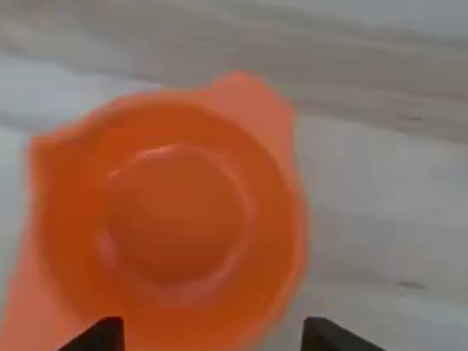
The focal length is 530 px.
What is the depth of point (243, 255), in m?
0.140
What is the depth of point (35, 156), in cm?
14.1
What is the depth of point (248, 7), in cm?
14.0
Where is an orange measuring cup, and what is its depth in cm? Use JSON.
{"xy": [165, 238], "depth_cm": 14.3}
